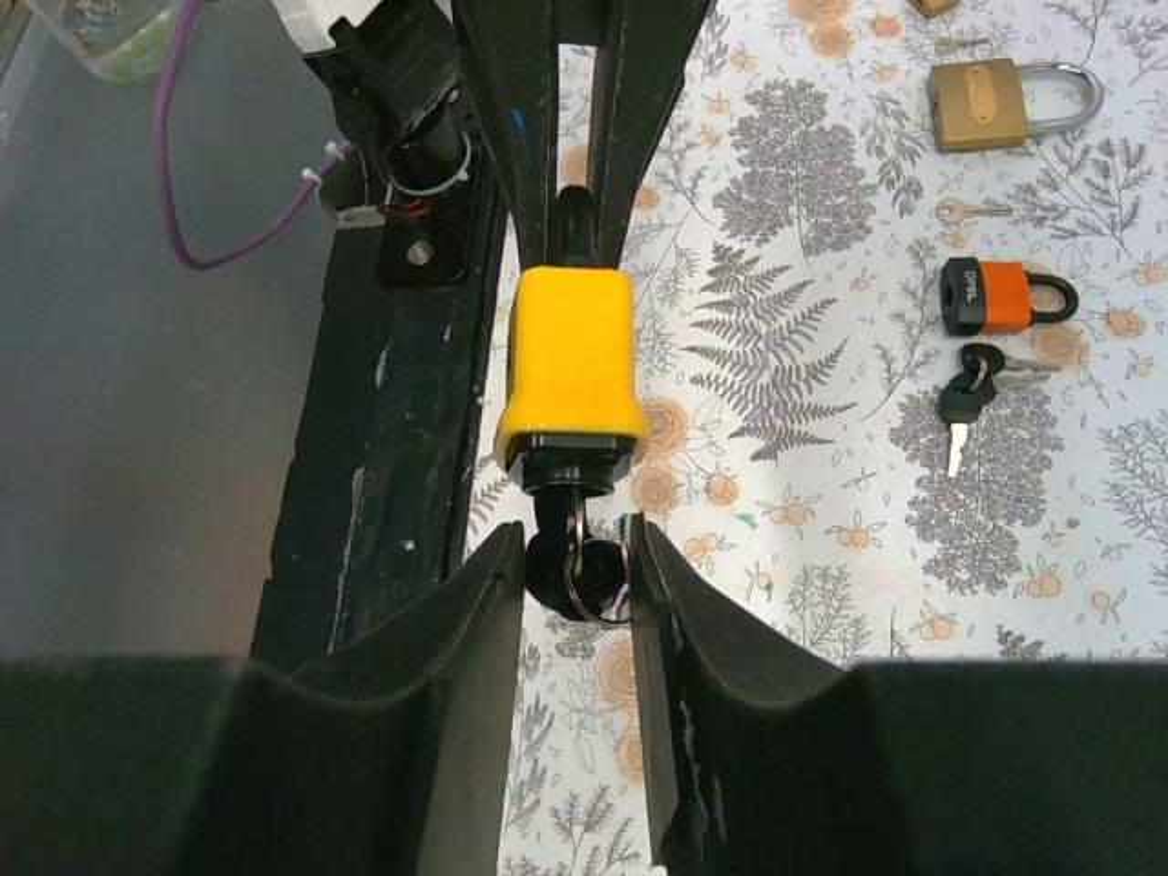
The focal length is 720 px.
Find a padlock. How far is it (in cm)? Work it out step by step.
Location: (975, 99)
Endpoints: (932, 109), (1103, 94)
Size in pixels = √((1103 - 932)² + (109 - 94)²) = 172 px
Actual size ≈ 10.6 cm
Depth = focal length × actual size / size in pixels = 720 × 10.6 / 172 = 44.4 cm
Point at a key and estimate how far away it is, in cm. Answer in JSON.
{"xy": [959, 409], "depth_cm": 40.1}
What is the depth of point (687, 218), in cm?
49.2
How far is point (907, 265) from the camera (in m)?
0.448
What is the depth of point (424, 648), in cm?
8.3
